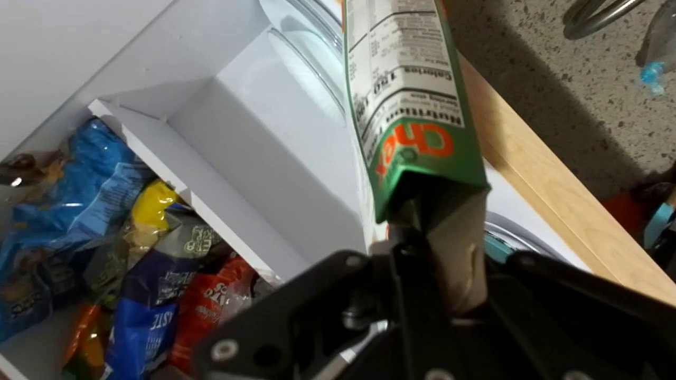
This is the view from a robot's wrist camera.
What's the camera's distance to the point @ (195, 184)? about 21.2 inches
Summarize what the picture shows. A black gripper is holding a green and white Chex box over an open white drawer or bin, with colorful snack bags to the left and a speckled floor at the upper right.
What's the straight distance from the point @ (195, 184) over to the surface at (118, 53)? about 7.2 inches
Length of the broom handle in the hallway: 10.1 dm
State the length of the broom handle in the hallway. 10.1 dm
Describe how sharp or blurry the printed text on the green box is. Slightly blurry, but partly readable
